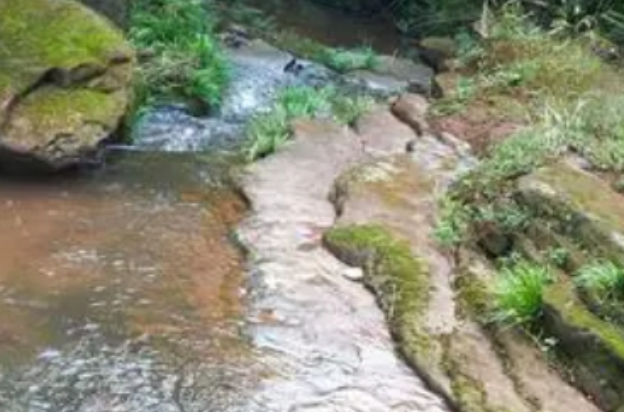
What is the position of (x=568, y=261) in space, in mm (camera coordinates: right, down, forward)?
(1287, 287, 5640)

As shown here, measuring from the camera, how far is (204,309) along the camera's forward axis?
5253 mm

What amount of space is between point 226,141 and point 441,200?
2.24m

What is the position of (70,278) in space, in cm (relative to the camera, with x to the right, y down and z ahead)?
(-121, 36, 534)

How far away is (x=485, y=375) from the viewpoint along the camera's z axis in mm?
4827

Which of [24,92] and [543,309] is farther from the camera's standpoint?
[24,92]

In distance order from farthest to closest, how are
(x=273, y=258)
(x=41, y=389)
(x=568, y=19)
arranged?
1. (x=568, y=19)
2. (x=273, y=258)
3. (x=41, y=389)

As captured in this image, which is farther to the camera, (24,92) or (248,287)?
(24,92)

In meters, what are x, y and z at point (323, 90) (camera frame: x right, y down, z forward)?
(0.09, -1.08, 10.35)

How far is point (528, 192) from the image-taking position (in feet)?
20.9

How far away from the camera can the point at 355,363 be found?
4906 mm

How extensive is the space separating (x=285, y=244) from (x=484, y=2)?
701cm

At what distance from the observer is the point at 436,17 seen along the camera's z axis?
1372 centimetres

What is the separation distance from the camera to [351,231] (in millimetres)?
6281

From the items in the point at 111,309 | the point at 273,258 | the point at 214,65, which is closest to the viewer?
the point at 111,309

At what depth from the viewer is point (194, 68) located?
31.3ft

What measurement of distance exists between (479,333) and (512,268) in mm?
623

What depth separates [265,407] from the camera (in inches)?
172

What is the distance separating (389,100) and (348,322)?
5.58 metres

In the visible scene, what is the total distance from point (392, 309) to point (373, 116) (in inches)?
175

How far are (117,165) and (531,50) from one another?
4.57 metres

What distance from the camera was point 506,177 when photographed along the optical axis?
6838 millimetres

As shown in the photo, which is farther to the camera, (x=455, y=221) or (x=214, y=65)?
(x=214, y=65)
